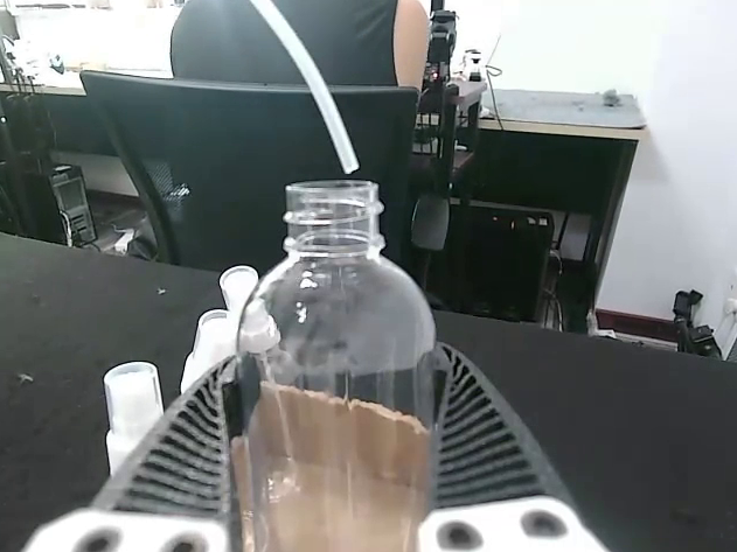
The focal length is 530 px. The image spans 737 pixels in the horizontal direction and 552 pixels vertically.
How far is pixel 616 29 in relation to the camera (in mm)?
1433

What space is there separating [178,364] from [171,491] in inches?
13.89

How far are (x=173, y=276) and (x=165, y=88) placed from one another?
0.923 feet

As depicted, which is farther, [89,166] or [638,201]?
[89,166]

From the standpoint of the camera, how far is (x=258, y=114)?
26.10 inches

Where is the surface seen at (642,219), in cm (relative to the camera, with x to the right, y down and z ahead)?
(74.1, -15.2, 144.9)

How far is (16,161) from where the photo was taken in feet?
5.83

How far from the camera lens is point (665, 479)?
0.32 metres

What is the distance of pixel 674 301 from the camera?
4.895 ft

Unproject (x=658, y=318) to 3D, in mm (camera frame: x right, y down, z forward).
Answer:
(828, 120, 1536)

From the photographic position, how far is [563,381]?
1.288ft

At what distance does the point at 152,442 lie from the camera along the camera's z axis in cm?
9.6

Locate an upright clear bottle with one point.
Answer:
[336,383]

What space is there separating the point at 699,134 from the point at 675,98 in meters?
0.11

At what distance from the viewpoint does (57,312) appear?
1.600ft

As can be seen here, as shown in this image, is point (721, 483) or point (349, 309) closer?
point (349, 309)

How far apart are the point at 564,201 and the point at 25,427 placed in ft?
4.75

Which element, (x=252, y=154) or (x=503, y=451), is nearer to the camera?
(x=503, y=451)
